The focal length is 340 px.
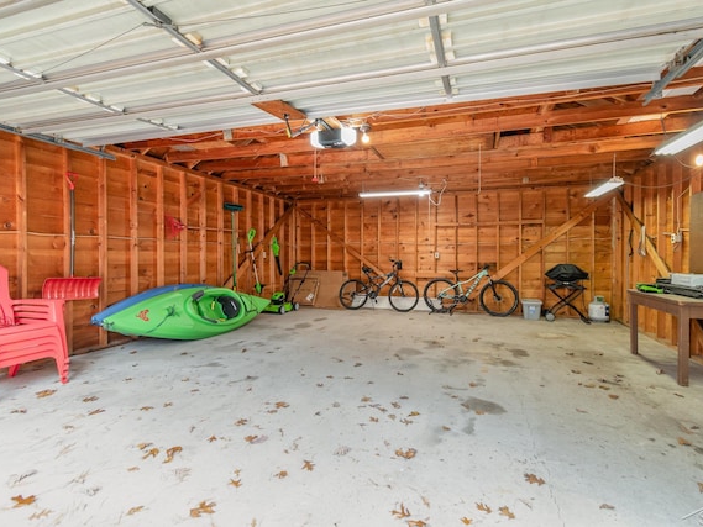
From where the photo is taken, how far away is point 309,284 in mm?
8404

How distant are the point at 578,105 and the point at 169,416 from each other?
4883 mm

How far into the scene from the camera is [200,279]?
19.6 feet

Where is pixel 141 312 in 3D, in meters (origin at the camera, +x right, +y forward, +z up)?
(-2.57, 4.19, -0.61)

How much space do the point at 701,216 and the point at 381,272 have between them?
554 centimetres

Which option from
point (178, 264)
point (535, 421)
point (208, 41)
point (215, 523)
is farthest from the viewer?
point (178, 264)

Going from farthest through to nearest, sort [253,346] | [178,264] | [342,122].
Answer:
[178,264] > [253,346] > [342,122]

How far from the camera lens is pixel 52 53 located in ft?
6.55

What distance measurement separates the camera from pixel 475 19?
5.33 feet

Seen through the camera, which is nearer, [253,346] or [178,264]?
[253,346]

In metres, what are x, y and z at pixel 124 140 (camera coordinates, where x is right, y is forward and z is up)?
(-2.36, 3.56, 1.29)

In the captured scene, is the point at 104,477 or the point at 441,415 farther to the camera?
the point at 441,415

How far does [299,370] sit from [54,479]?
2.02m

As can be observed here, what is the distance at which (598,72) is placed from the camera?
2.11 m

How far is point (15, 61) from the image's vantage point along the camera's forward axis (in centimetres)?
208

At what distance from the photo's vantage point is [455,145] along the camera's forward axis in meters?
4.51

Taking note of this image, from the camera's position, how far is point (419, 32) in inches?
68.6

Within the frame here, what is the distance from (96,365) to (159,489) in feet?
8.96

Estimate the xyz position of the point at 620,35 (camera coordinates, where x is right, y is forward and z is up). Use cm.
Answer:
(138, 169, 117)

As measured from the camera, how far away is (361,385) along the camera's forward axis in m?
3.15

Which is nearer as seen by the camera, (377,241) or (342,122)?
(342,122)

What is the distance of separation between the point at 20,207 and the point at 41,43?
2.65 meters

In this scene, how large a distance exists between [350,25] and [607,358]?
14.7 ft
